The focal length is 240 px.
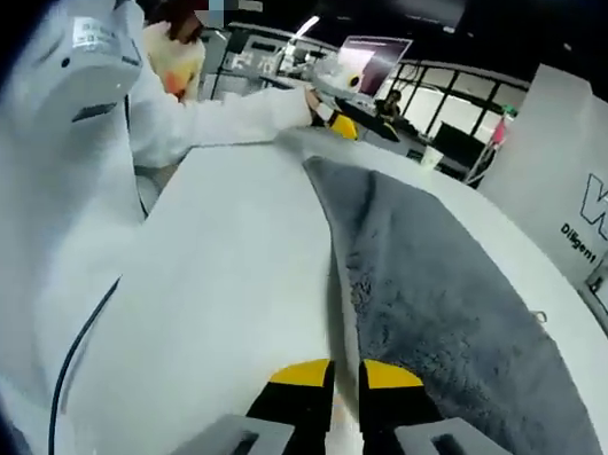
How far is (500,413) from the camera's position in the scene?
0.100 meters

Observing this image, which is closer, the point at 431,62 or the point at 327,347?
the point at 327,347

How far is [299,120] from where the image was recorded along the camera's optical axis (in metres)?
0.435

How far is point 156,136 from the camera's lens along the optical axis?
30.5 centimetres

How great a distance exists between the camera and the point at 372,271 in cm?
21.3

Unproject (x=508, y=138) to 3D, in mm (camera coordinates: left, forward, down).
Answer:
(-2287, 1926, -1130)

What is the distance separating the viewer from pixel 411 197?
1.314ft

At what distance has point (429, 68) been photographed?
4.062 metres

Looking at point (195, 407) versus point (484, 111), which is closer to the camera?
point (195, 407)

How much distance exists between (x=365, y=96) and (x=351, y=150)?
18.7cm

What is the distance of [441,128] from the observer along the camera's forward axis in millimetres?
3636

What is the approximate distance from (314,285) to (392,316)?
0.068 m

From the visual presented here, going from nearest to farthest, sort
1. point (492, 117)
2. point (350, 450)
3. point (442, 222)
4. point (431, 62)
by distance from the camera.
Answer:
point (350, 450) < point (442, 222) < point (492, 117) < point (431, 62)

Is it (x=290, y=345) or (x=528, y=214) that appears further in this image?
(x=528, y=214)

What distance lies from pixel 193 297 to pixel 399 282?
177 mm

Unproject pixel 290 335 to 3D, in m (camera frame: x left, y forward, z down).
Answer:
(0.010, 0.145, 0.069)

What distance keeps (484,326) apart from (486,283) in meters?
0.092

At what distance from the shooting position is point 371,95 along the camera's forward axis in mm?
612

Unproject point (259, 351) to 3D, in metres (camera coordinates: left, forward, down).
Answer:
(0.028, 0.130, 0.072)

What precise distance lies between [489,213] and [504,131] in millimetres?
2245

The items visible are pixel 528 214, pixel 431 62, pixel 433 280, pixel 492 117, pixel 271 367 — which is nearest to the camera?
pixel 271 367

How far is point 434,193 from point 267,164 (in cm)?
43.1

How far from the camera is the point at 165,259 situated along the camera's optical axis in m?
0.167
